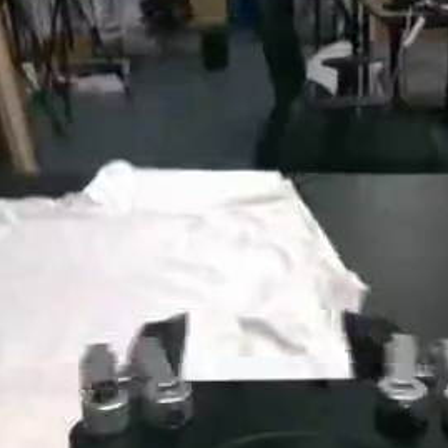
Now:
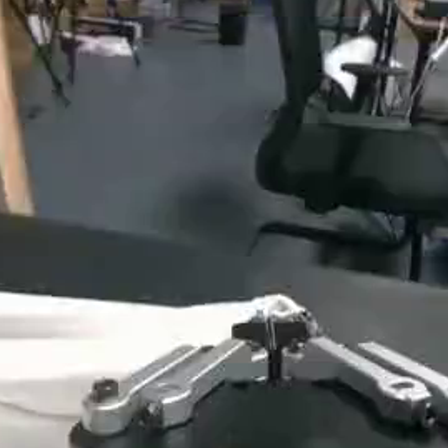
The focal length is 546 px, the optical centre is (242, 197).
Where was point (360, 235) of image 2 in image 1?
hidden
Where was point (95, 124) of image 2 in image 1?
[98, 155]
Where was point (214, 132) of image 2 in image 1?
[211, 148]
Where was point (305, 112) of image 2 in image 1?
[293, 104]
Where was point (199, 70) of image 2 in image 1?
[189, 95]
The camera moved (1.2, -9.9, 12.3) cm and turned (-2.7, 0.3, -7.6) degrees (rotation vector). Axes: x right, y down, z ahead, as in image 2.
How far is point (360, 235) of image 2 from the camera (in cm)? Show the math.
Match in image 1: hidden, so can't triangulate
Estimated depth ≈ 213.4 cm
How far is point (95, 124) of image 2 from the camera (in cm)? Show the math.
Match in image 1: (98, 155)
Lens distortion: small
Corrected for the turn = (98, 155) rotated by (2.7, -0.3, 7.6) degrees = (103, 110)
Shift in y = 110 - 124 = -14 px
Pixels from centre = 110 - 197 = -87 px
Depth = (focal length * move down - pixels from centre * move ahead) / shift = (546 * (-9.9) - (-87) * 12.3) / (-14) = (-5405.4 - (-1070.1)) / (-14) = -4335.3 / (-14) = 309.7 cm
